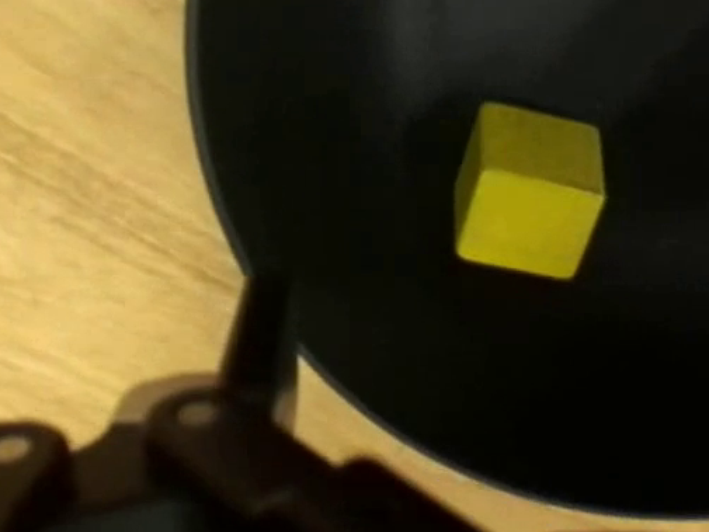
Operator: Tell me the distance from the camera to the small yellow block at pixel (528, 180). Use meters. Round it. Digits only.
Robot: 0.21
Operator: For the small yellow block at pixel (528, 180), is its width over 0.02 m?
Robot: Yes
